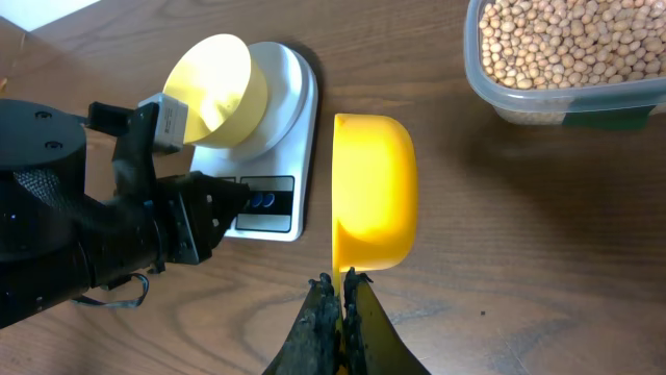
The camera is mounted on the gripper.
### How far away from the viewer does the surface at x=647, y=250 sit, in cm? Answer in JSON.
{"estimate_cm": 21.8}

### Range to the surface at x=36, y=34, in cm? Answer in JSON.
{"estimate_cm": 79.7}

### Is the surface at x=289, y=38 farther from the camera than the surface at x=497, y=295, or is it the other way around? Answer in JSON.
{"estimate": "surface at x=289, y=38"}

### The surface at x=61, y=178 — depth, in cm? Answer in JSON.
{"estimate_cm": 15.8}

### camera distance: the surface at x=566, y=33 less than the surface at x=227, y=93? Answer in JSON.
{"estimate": true}

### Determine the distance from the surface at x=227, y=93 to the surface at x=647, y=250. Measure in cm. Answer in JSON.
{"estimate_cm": 37.9}

